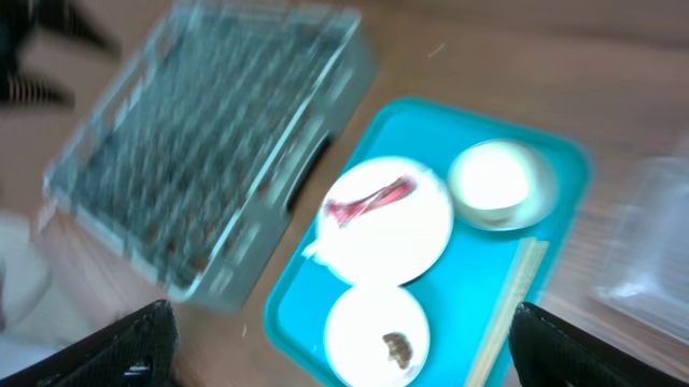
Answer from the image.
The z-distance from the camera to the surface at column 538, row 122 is 0.48 meters.
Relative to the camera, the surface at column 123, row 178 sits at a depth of 0.69 meters.
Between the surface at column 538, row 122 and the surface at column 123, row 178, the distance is 0.74 meters.
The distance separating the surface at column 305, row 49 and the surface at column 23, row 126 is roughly 0.95 meters.
